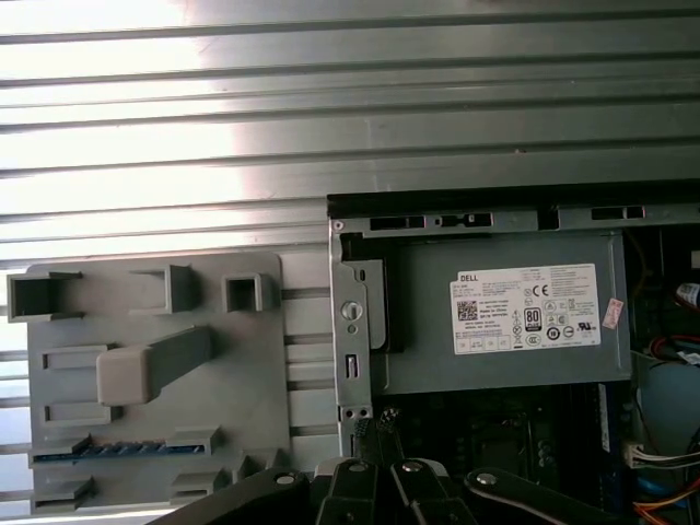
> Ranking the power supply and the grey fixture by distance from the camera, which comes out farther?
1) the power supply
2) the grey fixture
2)
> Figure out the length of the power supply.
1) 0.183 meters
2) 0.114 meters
2)
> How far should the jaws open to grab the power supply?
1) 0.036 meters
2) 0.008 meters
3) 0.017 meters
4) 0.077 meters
4)
